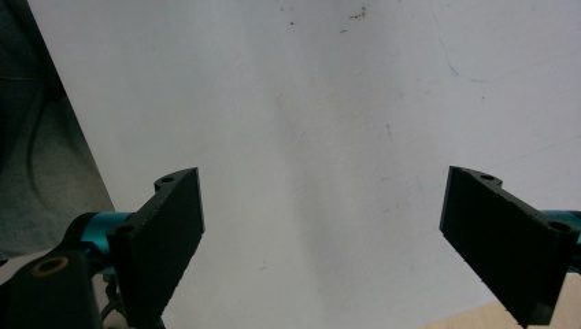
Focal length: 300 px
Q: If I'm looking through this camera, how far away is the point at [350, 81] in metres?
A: 0.243m.
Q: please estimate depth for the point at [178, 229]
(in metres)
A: 0.085m.
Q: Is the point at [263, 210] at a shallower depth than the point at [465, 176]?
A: No.
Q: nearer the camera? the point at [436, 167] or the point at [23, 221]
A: The point at [436, 167].
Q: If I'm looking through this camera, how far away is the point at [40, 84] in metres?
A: 0.372m.
